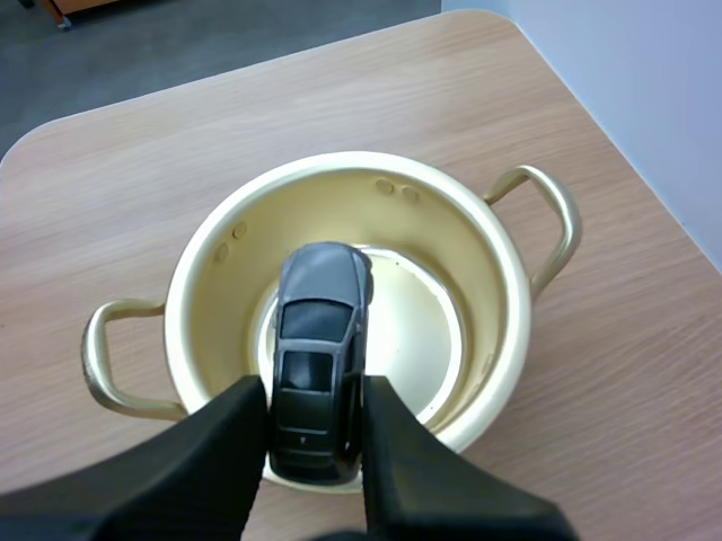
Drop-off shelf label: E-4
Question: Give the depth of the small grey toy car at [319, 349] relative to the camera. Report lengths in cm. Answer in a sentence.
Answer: It's roughly 11 cm from the lens.

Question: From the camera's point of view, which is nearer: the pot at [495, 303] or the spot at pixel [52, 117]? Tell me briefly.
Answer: Looks like the pot at [495, 303].

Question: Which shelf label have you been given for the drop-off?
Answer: Shelf E-4

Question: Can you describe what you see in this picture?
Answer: My black gripper is holding a small dark grey toy car over a gold-coloured two-handled pot on a wooden tabletop.

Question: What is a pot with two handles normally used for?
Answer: It is normally used for cooking food.

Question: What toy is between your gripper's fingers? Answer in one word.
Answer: Car

